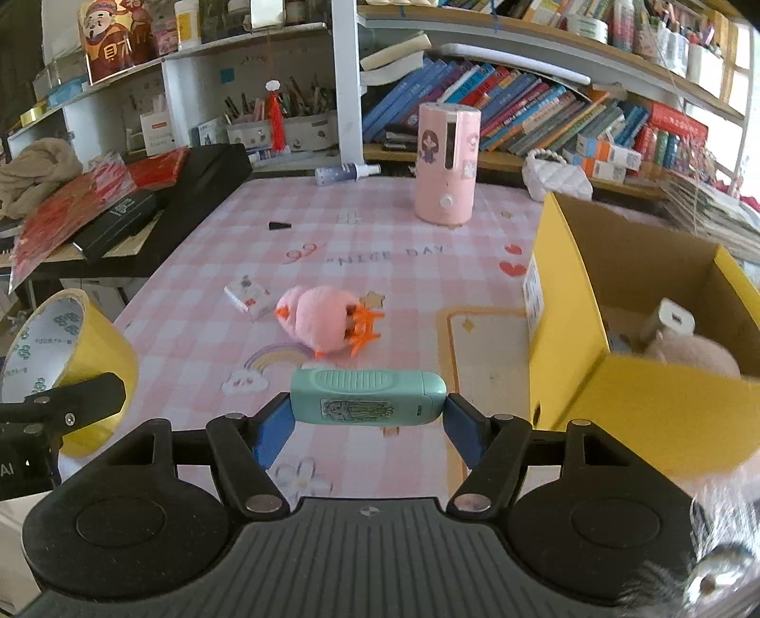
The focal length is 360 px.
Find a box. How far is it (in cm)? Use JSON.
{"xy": [594, 149], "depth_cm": 55.2}
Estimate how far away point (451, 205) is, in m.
0.457
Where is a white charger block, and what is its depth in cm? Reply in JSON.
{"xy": [671, 316], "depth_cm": 24.1}
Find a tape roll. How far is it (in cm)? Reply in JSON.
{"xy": [67, 342], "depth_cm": 15.2}
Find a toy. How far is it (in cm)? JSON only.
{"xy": [326, 318], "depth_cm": 28.2}
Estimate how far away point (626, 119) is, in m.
0.537
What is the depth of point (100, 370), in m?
0.126
